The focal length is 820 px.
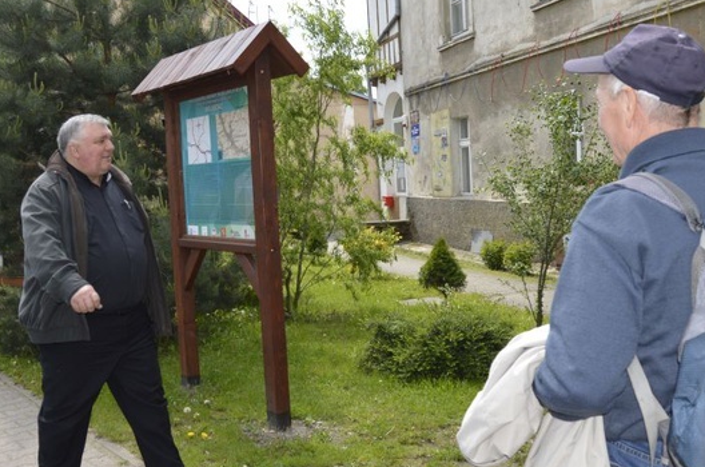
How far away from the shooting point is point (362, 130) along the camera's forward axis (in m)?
9.43

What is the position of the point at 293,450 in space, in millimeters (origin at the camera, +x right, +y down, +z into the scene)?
(-382, 1396, 5235)

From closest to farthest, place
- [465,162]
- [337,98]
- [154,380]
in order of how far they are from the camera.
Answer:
[154,380] → [337,98] → [465,162]

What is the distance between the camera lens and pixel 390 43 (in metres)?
20.8

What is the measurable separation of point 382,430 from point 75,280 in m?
2.49

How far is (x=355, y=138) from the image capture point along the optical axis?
31.2 feet

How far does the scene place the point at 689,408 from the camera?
1.73 meters

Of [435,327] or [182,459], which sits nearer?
[182,459]

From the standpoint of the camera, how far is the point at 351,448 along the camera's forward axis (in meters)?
5.21

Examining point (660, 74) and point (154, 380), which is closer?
point (660, 74)

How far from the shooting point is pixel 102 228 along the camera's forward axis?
14.5 feet

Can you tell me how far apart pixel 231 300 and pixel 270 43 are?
13.4 feet

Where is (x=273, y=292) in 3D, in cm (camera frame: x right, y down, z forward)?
(-52, 39, 541)

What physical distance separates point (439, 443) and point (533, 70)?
31.8 feet

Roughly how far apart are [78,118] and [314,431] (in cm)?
263

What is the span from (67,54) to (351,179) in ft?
10.8

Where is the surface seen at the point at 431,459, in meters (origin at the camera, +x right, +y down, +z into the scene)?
(0.49, 1.40, 5.03)

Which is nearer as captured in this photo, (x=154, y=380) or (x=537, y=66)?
(x=154, y=380)

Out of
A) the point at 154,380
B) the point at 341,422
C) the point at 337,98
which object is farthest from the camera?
the point at 337,98

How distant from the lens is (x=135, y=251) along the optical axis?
14.7 feet

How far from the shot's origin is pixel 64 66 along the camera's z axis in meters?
8.45

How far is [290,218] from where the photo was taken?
30.0 ft

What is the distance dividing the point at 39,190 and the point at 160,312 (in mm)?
936
